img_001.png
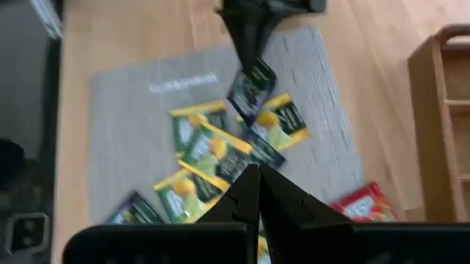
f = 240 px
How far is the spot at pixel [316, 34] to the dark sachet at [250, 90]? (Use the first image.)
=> 0.125 metres
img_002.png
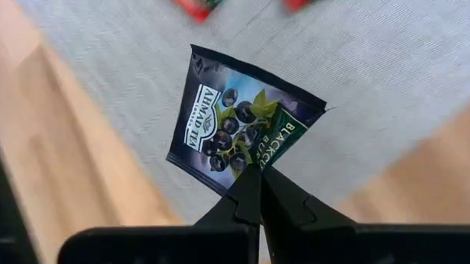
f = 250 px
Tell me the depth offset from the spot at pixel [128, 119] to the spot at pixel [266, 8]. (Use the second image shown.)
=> -0.031 metres
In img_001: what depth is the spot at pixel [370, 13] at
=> 0.336 metres
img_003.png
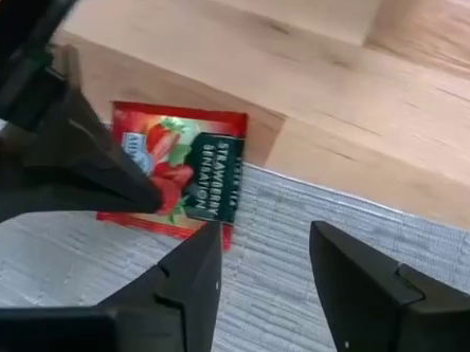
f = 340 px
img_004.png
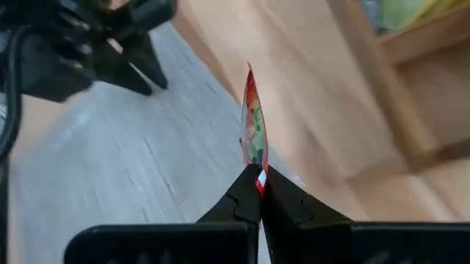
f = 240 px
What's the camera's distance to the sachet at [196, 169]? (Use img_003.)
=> 0.178 metres
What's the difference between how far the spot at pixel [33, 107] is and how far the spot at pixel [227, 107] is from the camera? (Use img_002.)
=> 0.124 metres
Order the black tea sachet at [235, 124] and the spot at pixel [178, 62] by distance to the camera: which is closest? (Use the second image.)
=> The black tea sachet at [235, 124]
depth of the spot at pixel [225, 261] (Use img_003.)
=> 0.168 metres
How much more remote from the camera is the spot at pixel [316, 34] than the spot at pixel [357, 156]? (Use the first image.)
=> 0.050 metres
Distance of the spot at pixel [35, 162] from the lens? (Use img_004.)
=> 0.381 metres
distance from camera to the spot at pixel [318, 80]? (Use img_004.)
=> 0.212 metres
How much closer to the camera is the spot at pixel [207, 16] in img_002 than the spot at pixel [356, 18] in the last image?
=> 0.027 metres
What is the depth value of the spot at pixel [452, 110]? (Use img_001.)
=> 0.261 metres
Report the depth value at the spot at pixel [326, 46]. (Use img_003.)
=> 0.169 metres
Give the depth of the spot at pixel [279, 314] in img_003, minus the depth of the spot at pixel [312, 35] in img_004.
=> -0.070 metres
